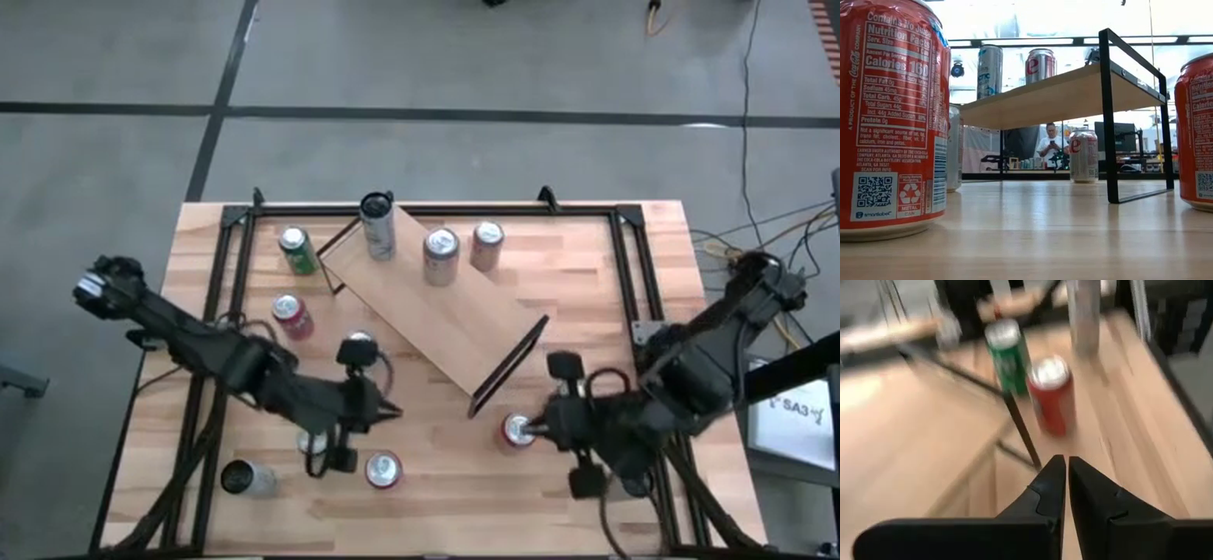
* **distance from camera to the point at column 1010, row 350:** 395 mm
* **the point at column 968, row 352 camera range:** 597 mm
* **line length the red can at column 1053, row 393 to the green can at column 1006, row 354:** 118 mm
* **depth of the green can at column 1006, row 354:** 398 mm
* **the red can at column 1053, row 393/the point at column 1166, row 329 closer to camera:** The red can at column 1053, row 393
* **depth reading for the point at column 980, row 343:** 606 mm
* **the point at column 1124, row 312 camera range:** 570 mm
